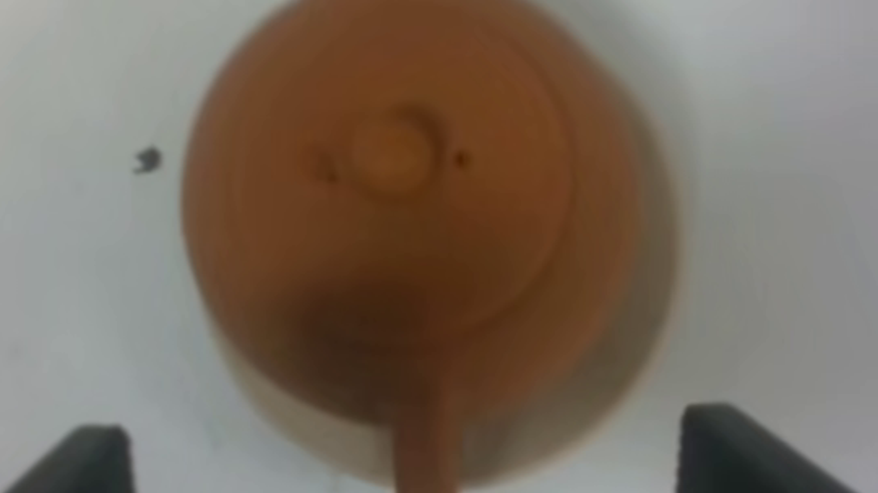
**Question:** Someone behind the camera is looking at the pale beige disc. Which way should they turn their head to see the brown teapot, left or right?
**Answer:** Left

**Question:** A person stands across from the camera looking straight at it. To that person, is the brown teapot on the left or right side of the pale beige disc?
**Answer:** Right

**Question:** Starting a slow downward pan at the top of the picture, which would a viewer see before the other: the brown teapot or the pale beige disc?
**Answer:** The brown teapot

